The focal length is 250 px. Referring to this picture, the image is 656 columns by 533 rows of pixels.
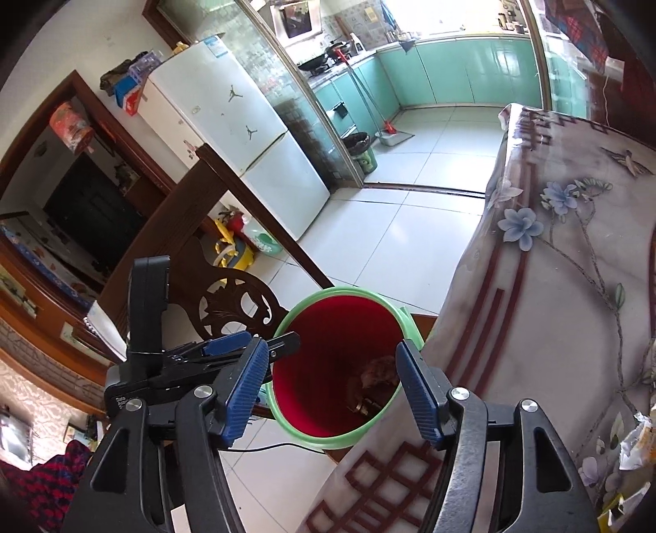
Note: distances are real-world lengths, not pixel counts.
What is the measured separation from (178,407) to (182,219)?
0.397 metres

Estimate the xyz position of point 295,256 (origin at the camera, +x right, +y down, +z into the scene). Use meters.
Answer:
(-0.068, -0.043, 0.515)

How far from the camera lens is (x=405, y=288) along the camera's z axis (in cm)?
111.1

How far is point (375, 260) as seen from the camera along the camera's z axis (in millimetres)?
1290

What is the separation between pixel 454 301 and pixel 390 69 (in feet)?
8.718

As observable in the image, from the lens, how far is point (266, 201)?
143.8 cm

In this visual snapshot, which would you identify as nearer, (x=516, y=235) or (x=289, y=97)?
(x=516, y=235)

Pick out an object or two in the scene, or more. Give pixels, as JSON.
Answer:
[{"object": "floral plastic cover", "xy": [553, 307]}]

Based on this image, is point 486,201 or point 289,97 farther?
point 289,97

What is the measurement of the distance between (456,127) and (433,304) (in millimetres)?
1618

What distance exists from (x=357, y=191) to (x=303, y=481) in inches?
68.69

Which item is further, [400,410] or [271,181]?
[271,181]

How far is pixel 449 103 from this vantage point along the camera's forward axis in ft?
6.091

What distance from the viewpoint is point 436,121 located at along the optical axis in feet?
5.917

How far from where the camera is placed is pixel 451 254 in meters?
1.080

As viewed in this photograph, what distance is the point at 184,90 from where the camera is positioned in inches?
33.96

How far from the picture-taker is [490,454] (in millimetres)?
133

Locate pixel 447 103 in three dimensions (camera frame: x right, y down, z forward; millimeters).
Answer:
(1165, -1708, 1866)
